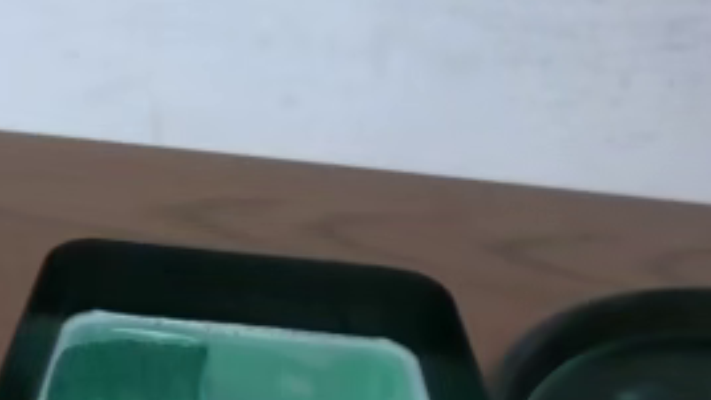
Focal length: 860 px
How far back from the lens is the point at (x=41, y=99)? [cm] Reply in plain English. Looking through the camera, the point at (x=41, y=99) is about 58cm away.
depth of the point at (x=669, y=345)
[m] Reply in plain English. The camera sees the point at (x=669, y=345) at a depth of 0.47m.
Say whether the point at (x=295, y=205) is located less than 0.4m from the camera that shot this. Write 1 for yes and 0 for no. 0
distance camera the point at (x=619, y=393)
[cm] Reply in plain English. From the viewpoint of this photo, the point at (x=619, y=393) is 43cm away.
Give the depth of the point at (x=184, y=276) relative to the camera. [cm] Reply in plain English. The distance between the lens and the point at (x=184, y=276) is 40cm.
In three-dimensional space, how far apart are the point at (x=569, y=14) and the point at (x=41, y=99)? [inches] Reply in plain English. The distance from the point at (x=569, y=14) to the point at (x=41, y=99) is 14in.
